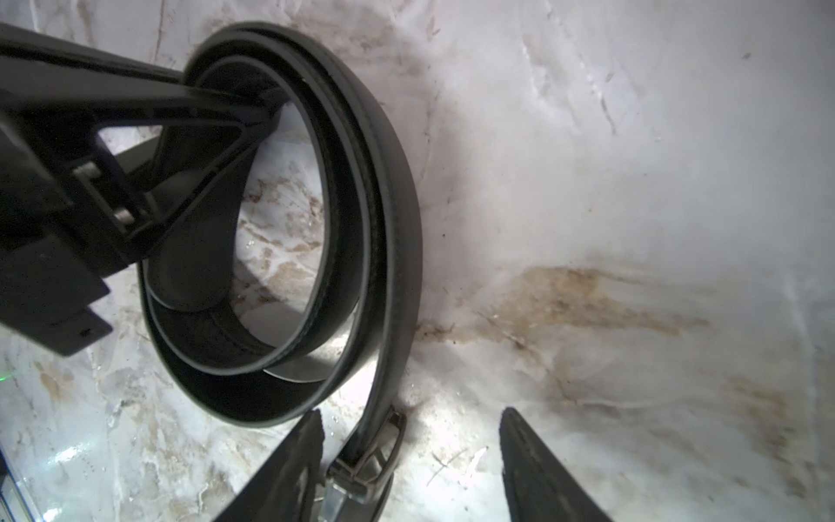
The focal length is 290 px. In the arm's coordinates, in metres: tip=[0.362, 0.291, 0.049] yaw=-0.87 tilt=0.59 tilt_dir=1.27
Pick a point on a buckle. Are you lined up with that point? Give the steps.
Buckle: pixel (375, 451)
Going straight down, the gripper lands at: (436, 391)
Error right in the picture ≈ -0.022 m
Error up in the picture ≈ -0.021 m
Picture right, in the arm's axes = (cos(yaw), sin(yaw)) = (cos(-0.87), sin(-0.87)) = (0.645, -0.764)
Picture up, in the arm's axes = (-sin(yaw), cos(yaw)) = (0.764, 0.645)
Move = error right × picture right + error up × picture up = -0.022 × (0.645, -0.764) + (-0.021) × (0.764, 0.645) = (-0.030, 0.003) m
Goal = tip + move = (0.362, 0.291) + (-0.030, 0.003) = (0.332, 0.294) m
Length of the move = √((-0.030)² + 0.003²) = 0.030 m
Lined up (within 0.02 m)? 0.030 ≥ 0.02, so no
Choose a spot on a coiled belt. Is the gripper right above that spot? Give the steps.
Coiled belt: pixel (388, 216)
Going straight down, the gripper lands at: (436, 391)
Error right in the picture ≈ -0.010 m
Error up in the picture ≈ 0.064 m
Picture right, in the arm's axes = (cos(yaw), sin(yaw)) = (cos(-0.87), sin(-0.87)) = (0.645, -0.764)
Picture up, in the arm's axes = (-sin(yaw), cos(yaw)) = (0.764, 0.645)
Move = error right × picture right + error up × picture up = -0.010 × (0.645, -0.764) + 0.064 × (0.764, 0.645) = (0.042, 0.049) m
Goal = tip + move = (0.362, 0.291) + (0.042, 0.049) = (0.404, 0.340) m
Length of the move = √(0.042² + 0.049²) = 0.065 m
Lined up (within 0.02 m)? 0.065 ≥ 0.02, so no
